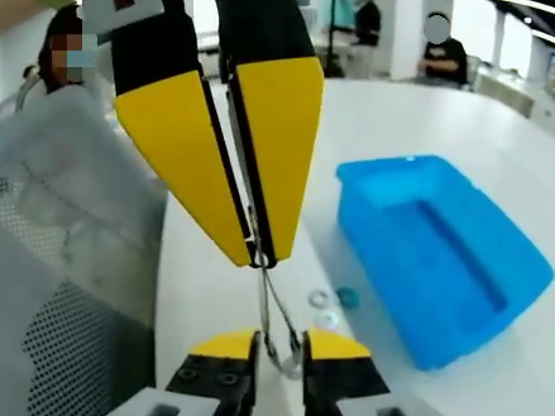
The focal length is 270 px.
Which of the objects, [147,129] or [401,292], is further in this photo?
[401,292]

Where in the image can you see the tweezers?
[268, 300]

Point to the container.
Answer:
(502, 312)

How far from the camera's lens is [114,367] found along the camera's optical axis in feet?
0.445

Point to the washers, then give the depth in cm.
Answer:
(319, 300), 17.9 cm

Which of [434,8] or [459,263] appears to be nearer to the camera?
[459,263]

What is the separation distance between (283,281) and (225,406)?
141mm

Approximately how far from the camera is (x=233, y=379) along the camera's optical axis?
0.210 feet

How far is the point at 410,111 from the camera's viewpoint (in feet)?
1.656

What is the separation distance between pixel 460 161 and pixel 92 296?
0.476m

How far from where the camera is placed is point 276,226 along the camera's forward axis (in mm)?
61

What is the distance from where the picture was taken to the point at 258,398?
0.125 metres

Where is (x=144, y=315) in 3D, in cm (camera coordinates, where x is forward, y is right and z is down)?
(18.4, -10.6, 8.7)

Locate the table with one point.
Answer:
(553, 409)

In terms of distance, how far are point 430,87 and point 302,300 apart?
2.913ft

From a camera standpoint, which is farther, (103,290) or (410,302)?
(103,290)

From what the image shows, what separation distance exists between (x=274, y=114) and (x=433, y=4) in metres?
4.076

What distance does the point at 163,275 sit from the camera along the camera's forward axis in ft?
0.631

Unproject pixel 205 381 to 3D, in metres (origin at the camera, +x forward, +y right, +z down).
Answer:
(0.062, -0.020, 0.049)

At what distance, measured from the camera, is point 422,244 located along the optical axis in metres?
0.211

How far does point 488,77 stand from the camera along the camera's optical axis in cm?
197.1
